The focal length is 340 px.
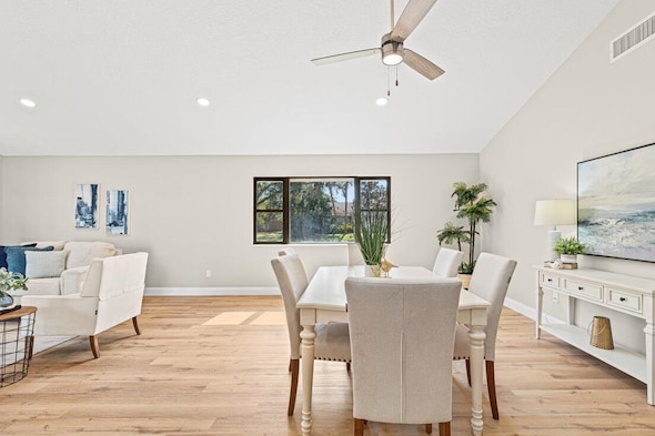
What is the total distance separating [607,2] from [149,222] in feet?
20.1

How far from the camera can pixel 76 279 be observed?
11.6 ft

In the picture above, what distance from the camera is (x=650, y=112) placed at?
2573mm

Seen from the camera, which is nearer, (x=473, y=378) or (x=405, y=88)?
(x=473, y=378)

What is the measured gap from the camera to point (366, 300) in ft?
4.72

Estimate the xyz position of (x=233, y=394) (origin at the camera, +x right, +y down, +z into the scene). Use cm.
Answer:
(-64, 121, 234)

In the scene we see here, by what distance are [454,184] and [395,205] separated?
3.10 ft

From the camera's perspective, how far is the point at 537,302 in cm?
334

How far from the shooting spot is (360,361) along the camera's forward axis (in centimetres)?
150

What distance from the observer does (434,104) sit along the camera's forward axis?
4.28 m

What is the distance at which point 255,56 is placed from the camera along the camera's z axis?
3.58m

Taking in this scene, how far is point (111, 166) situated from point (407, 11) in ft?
17.8

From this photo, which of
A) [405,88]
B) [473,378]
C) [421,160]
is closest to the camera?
[473,378]

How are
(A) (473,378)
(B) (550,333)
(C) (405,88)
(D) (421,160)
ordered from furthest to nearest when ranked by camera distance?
(D) (421,160)
(C) (405,88)
(B) (550,333)
(A) (473,378)

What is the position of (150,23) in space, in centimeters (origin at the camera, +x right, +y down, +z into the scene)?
(-161, -177, 320)

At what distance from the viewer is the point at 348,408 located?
84.7 inches

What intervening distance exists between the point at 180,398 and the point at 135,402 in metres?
0.27

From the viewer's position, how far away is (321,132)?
194 inches

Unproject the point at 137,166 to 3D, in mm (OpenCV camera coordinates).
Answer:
(-3045, -814, 5575)

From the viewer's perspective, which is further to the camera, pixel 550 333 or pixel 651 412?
pixel 550 333

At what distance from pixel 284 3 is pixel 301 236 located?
3.45 metres

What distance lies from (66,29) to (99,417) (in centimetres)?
337

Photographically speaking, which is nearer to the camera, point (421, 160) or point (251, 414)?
point (251, 414)
